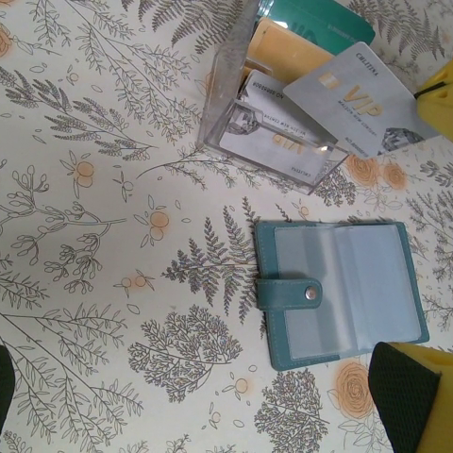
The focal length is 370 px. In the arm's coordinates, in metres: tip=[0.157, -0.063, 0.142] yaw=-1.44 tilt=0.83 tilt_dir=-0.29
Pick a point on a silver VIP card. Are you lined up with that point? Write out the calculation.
Silver VIP card: at (350, 104)
Spot straight below the gripper: (95, 348)
Offset right in the picture ≈ 0.128 m
Offset up in the picture ≈ 0.139 m
Picture right, in the arm's axes = (cos(yaw), sin(yaw)) = (cos(-1.44), sin(-1.44)) = (0.130, -0.991)
Picture up, in the arm's axes = (-sin(yaw), cos(yaw)) = (0.991, 0.130)
Move = offset right · picture right + offset up · picture up = 0.128 · (0.130, -0.991) + 0.139 · (0.991, 0.130) = (0.154, -0.109) m
Target = tip + move = (0.157, -0.063) + (0.154, -0.109) = (0.311, -0.172) m
Length of the move = √(0.154² + (-0.109)²) = 0.189 m
Lined up (within 0.02 m)? 0.189 ≥ 0.02, so no
